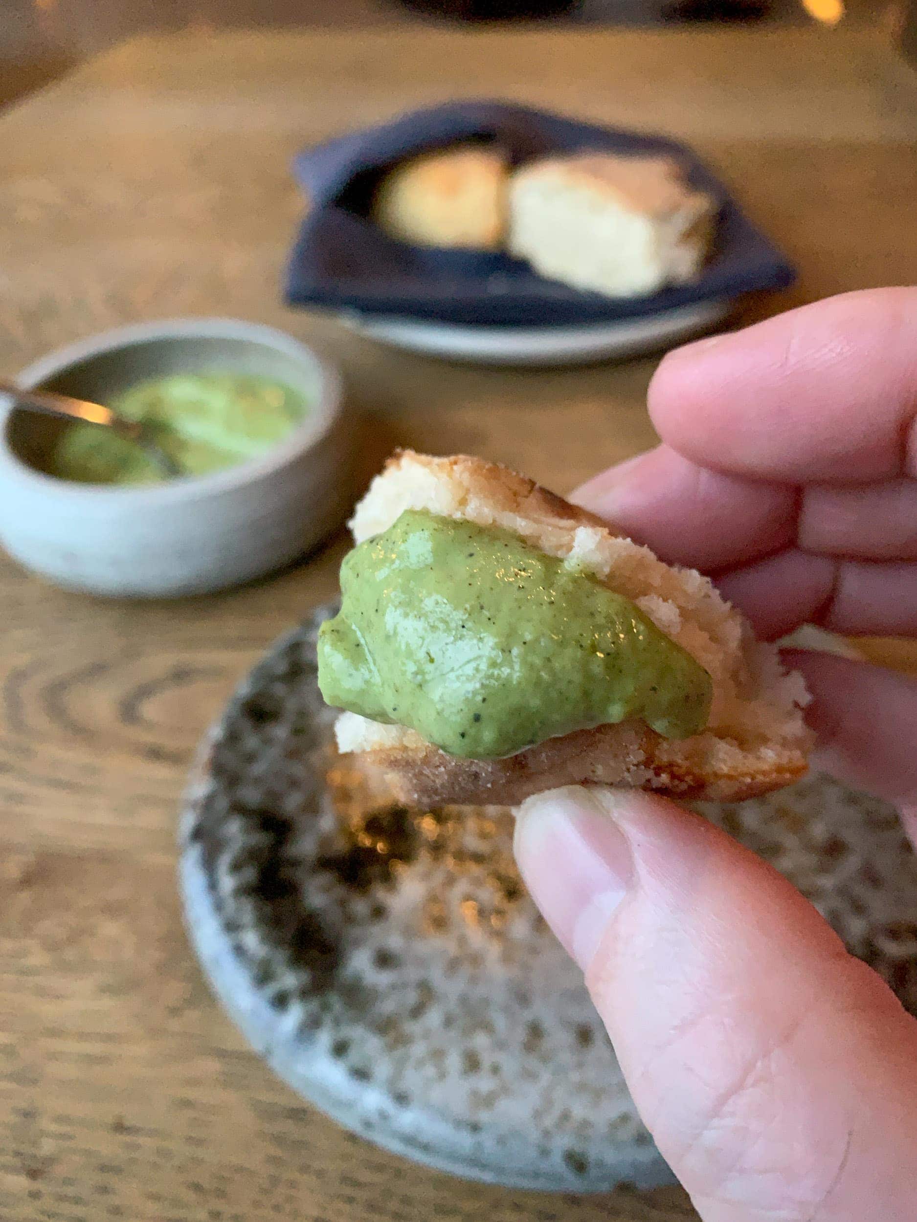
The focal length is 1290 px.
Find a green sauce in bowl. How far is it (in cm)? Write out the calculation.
Pixel: (182, 429)
Opposite edges: (48, 463), (304, 397)
Span in pixels = √((304 − 48)² + (463 − 397)²) = 264 px
True span ≈ 7.2 cm
Depth = focal length × true span ÷ span in pixels = 1290 × 7.2 ÷ 264 = 35.2 cm
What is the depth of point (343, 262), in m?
0.417
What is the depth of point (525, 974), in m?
0.256
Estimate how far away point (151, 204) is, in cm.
52.8
